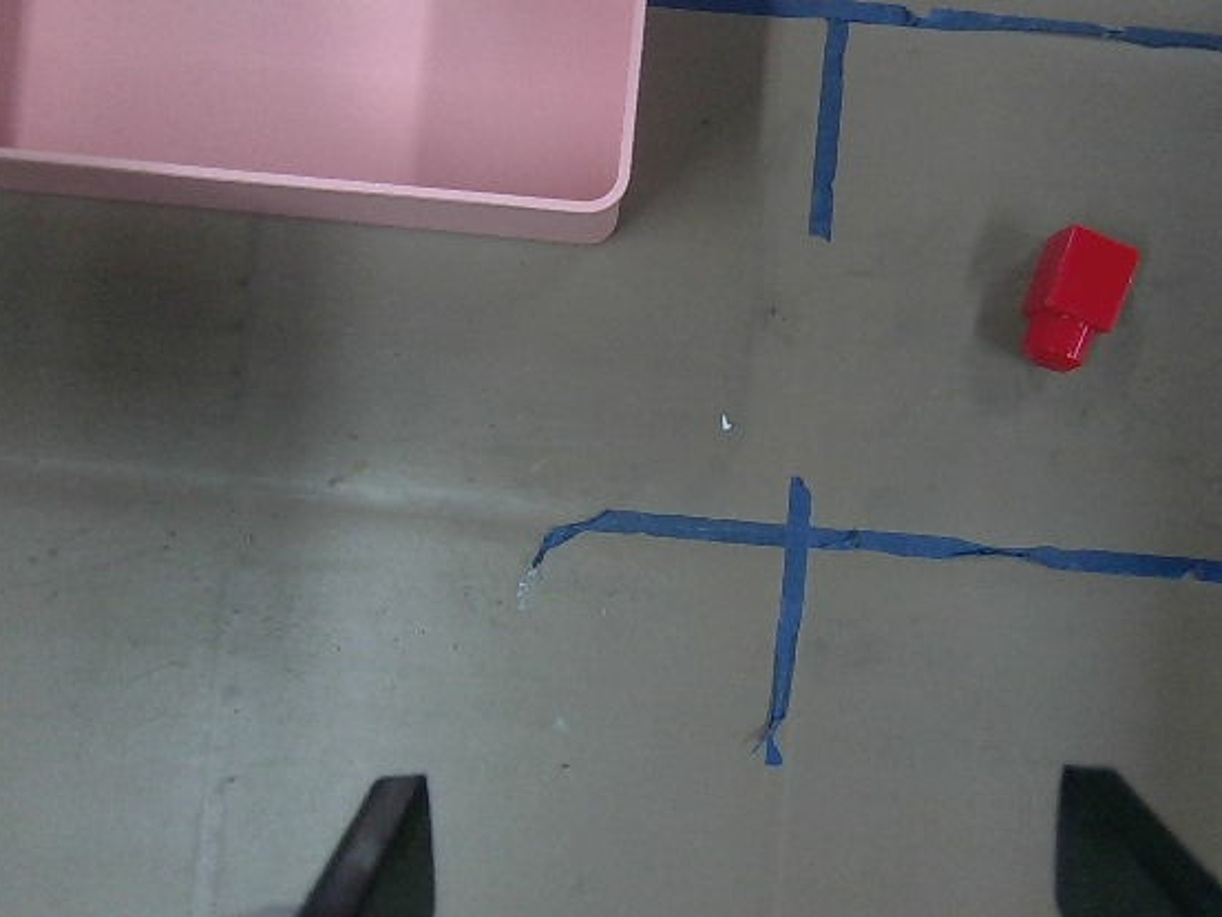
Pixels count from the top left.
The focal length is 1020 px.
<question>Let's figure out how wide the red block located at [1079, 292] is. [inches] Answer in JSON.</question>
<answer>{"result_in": 1.5}</answer>
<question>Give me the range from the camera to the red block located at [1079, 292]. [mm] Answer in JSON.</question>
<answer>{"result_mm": 430}</answer>
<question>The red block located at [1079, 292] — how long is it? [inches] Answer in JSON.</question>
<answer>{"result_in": 2.4}</answer>
